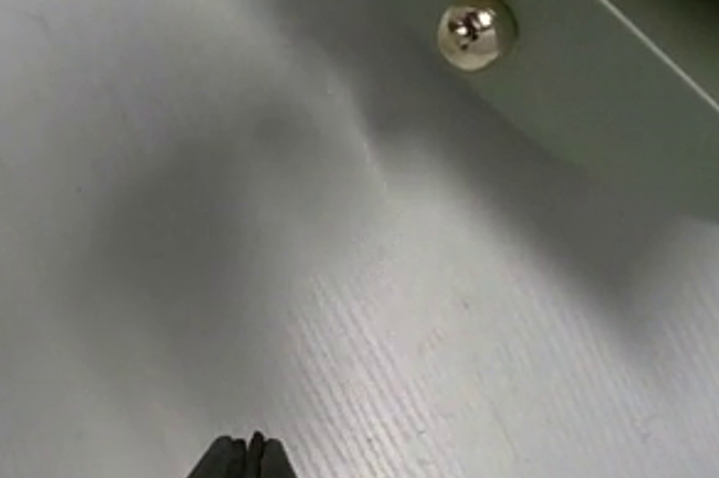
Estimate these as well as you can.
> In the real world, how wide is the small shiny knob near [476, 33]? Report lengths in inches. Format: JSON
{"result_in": 0.8}
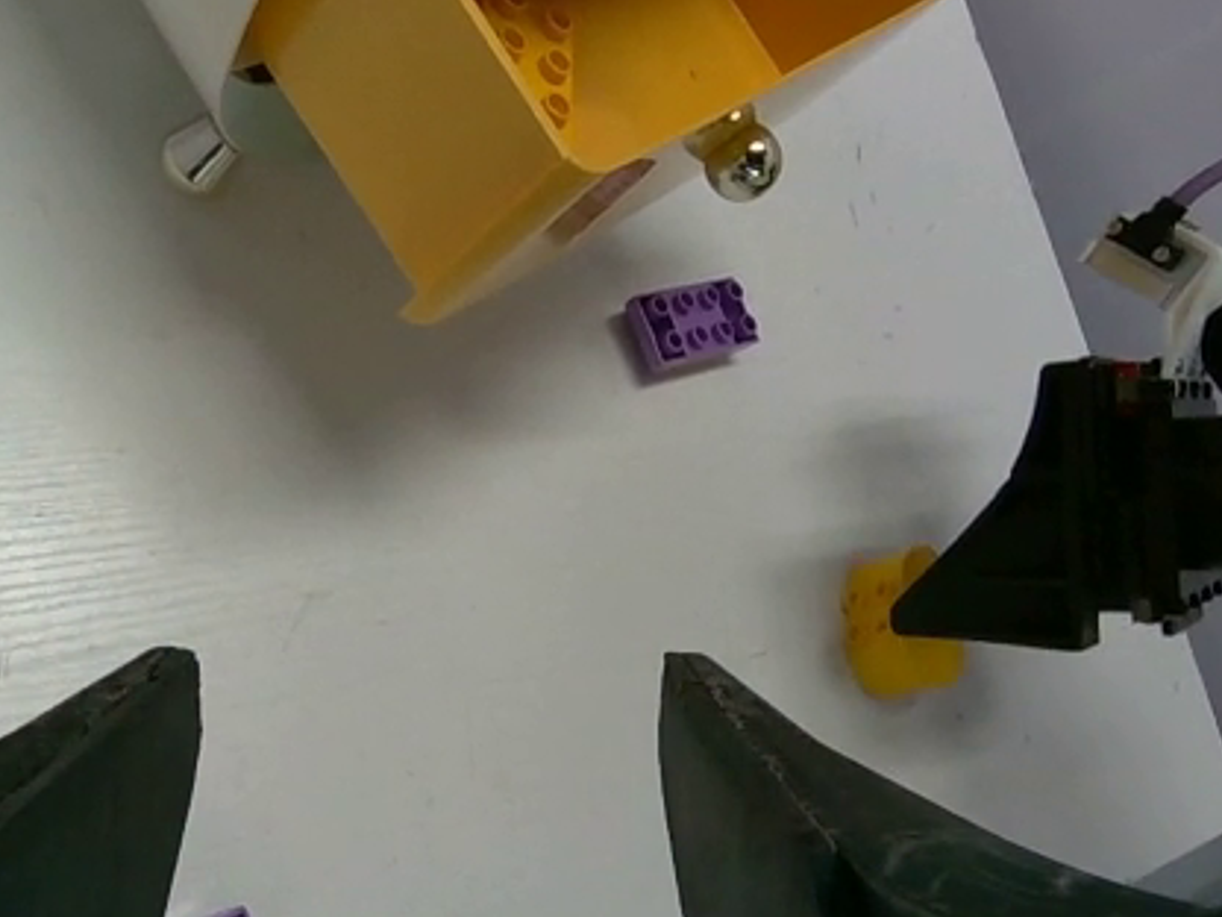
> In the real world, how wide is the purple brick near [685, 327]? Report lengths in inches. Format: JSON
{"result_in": 1.3}
